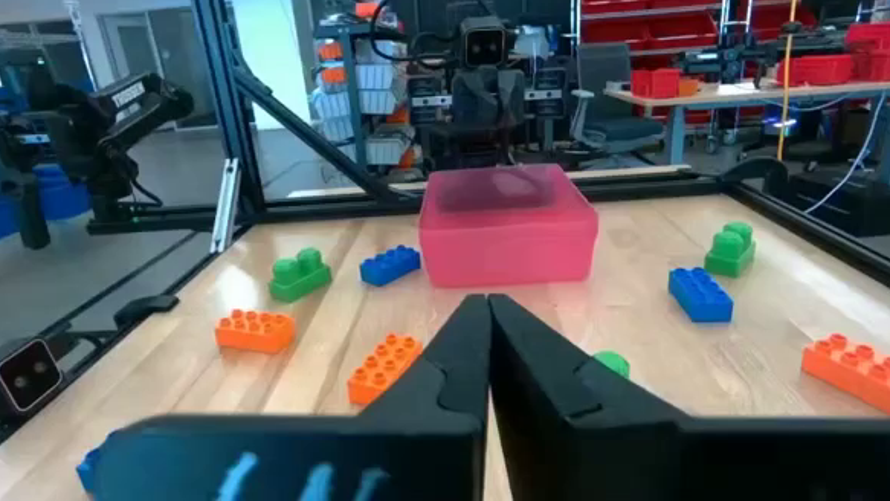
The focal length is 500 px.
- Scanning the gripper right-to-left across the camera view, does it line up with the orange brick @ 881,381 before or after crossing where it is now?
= before
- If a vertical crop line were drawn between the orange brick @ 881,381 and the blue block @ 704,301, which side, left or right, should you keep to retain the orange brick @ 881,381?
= right
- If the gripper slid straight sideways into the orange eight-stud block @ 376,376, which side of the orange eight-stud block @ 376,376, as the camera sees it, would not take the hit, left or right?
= left
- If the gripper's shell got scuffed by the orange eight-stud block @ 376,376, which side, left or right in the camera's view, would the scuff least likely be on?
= right
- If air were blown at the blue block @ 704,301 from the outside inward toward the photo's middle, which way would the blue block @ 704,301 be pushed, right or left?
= left
